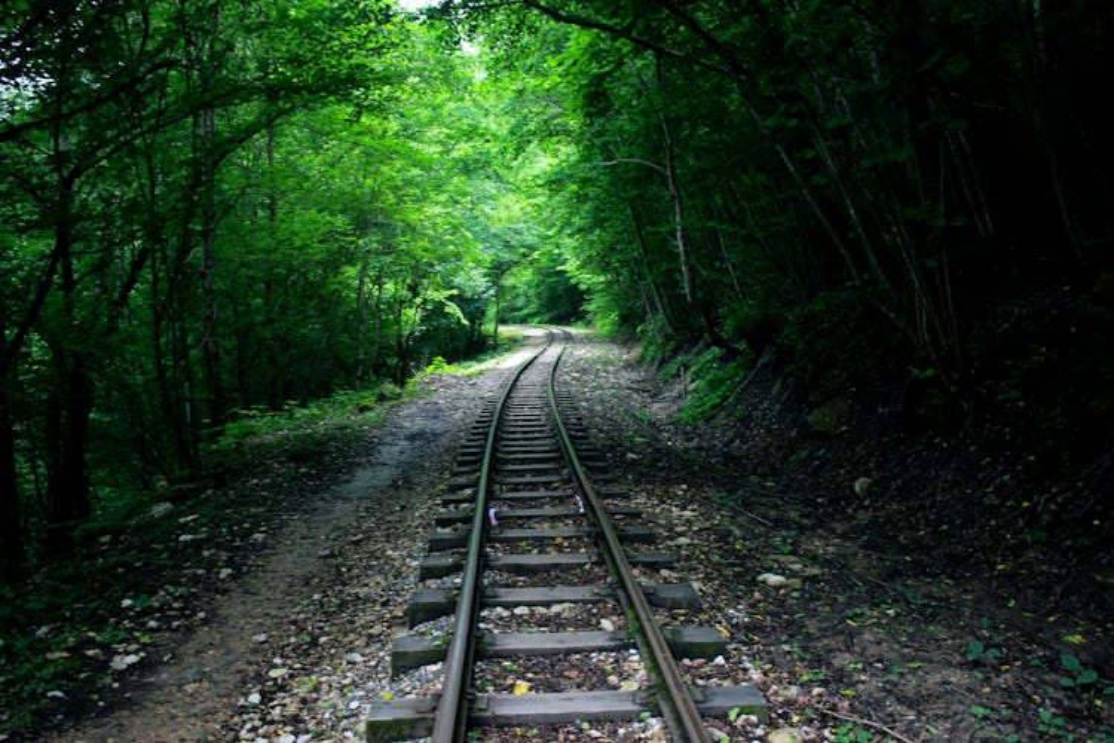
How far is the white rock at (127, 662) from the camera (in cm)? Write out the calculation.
Endpoints: (109, 663), (141, 658)
Physical span ≈ 20.5 cm
Span in pixels = √((141 - 109)² + (663 - 658)²) = 32 px
Focal length ≈ 610 px
Depth = focal length × physical span / span in pixels = 610 × 20.5 / 32 = 390.8 cm
